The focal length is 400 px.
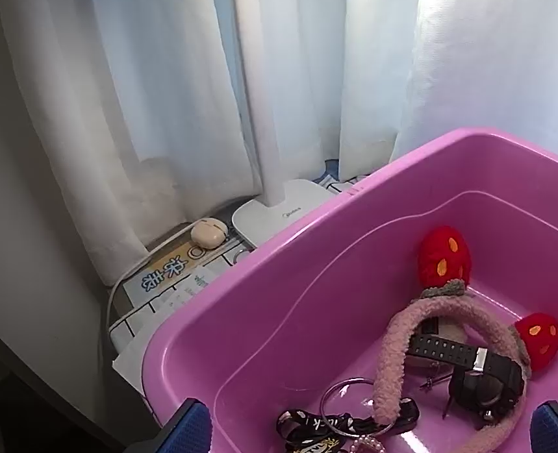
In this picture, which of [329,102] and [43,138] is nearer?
[43,138]

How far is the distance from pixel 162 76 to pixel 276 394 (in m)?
0.377

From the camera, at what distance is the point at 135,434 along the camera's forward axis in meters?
0.751

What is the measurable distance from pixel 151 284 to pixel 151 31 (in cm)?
32.3

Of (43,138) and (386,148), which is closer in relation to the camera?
(43,138)

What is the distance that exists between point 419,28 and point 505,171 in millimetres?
157

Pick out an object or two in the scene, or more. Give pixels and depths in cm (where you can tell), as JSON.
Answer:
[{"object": "metal bangle", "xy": [349, 409]}, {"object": "white desk lamp", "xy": [275, 211], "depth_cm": 56.0}, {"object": "black watch", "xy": [486, 386], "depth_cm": 28.7}]

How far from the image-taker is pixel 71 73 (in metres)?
0.393

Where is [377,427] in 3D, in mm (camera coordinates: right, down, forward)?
(81, 175, 309)

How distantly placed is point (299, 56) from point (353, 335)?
35.9 centimetres

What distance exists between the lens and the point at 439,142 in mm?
323

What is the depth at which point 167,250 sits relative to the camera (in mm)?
571

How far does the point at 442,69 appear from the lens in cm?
30.6

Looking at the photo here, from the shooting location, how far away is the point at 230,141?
51.1 centimetres

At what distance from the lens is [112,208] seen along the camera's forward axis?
0.474 meters

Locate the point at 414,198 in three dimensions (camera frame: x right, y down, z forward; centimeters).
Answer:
(11.3, -2.5, 32.4)

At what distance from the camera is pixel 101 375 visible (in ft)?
2.088

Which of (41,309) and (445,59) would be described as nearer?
(445,59)
